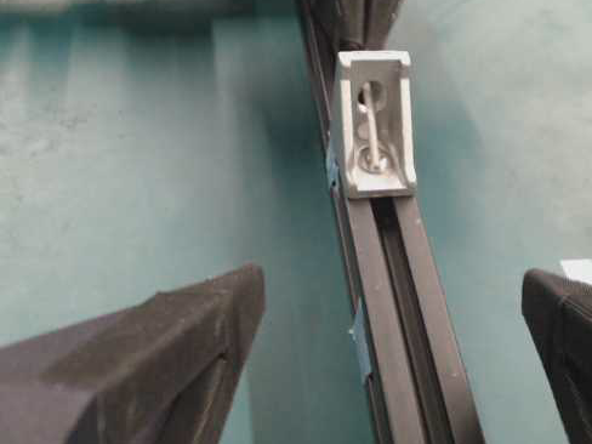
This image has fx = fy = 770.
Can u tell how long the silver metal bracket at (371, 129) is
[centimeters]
3.8
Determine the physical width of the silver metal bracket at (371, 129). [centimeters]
2.2
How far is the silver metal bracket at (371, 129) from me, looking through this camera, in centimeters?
21.5
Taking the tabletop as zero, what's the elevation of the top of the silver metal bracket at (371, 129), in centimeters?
6.3
